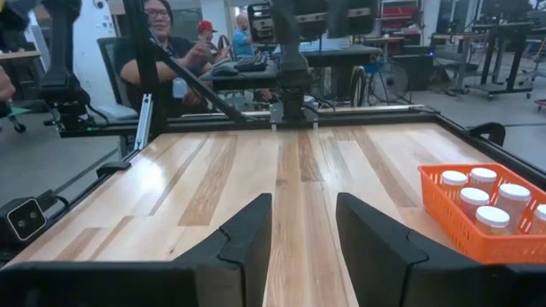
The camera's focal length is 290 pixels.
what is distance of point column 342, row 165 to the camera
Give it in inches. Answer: 21.2
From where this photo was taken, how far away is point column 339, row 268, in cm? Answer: 31.3
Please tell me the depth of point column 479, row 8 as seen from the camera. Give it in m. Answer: 3.287
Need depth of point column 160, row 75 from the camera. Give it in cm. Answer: 73.5
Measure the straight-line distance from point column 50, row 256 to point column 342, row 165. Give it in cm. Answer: 45.8
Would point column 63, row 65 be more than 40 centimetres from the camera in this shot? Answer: yes
